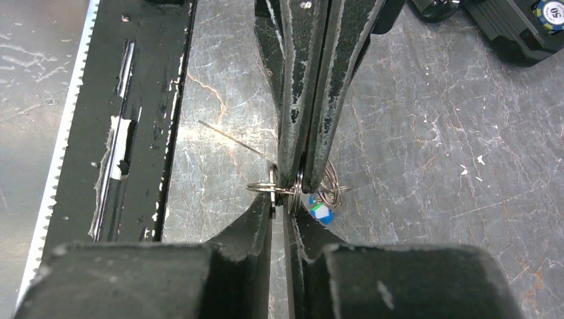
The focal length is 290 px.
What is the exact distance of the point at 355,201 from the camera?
1.036ft

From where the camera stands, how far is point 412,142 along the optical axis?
330mm

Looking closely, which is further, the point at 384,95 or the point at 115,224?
the point at 384,95

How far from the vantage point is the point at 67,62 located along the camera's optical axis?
0.340 meters

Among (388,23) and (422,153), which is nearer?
(388,23)

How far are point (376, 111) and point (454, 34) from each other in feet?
0.480

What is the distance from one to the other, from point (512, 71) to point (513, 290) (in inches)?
9.97

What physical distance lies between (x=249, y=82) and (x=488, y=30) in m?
0.288

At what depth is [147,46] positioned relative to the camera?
346mm

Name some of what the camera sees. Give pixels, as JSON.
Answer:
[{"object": "keyring", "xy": [266, 187]}]

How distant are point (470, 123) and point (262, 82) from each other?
0.819ft

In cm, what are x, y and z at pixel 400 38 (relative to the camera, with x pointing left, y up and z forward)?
(-14.8, 15.2, 35.5)

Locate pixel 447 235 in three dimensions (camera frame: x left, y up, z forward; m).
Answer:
(-0.181, -0.082, 0.310)

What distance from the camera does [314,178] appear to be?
0.299ft

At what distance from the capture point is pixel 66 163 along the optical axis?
0.316 metres

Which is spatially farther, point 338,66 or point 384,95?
point 384,95

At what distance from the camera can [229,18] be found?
35.7 cm

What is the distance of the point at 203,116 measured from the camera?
1.091ft
